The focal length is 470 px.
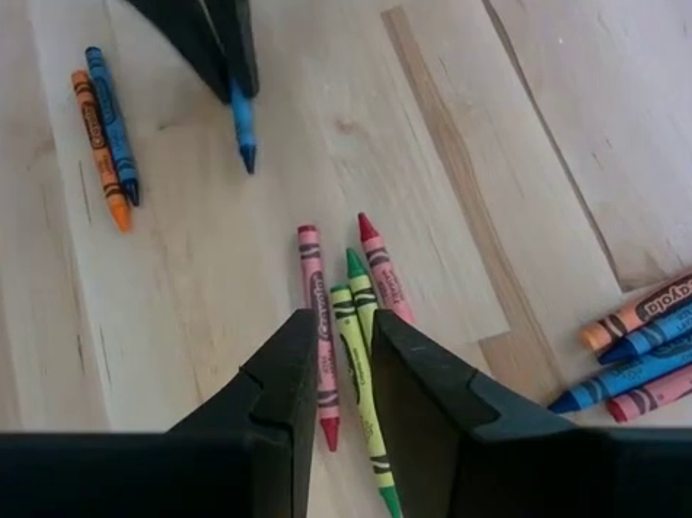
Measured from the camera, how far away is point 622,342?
0.18 metres

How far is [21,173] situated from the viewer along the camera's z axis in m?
0.23

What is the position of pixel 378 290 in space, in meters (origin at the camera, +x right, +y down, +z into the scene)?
(0.013, 0.013, 0.196)

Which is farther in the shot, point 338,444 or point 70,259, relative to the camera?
point 70,259

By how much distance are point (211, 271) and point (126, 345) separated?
0.05 meters

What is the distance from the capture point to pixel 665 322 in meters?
0.18

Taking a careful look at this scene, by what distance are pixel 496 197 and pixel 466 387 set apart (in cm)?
14.2

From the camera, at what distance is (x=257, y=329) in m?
0.20

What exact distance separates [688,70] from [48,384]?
30.8 centimetres

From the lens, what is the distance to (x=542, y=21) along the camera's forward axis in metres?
0.21

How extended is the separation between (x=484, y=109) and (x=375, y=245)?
77 mm

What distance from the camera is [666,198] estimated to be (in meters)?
0.19

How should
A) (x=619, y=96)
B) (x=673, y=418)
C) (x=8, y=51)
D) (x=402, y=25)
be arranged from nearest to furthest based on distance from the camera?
(x=673, y=418) → (x=619, y=96) → (x=402, y=25) → (x=8, y=51)

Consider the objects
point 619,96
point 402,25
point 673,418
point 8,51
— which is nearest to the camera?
point 673,418

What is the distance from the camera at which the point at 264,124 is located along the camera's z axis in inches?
8.71

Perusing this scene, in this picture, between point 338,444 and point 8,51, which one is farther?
point 8,51

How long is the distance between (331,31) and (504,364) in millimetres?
169

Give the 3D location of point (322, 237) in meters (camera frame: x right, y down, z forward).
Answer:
(-0.010, -0.009, 0.206)

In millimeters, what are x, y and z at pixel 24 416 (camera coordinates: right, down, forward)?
(-150, 74, 209)

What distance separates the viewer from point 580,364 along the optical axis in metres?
0.18

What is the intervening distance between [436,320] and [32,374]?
0.19 m

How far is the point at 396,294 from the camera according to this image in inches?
7.54
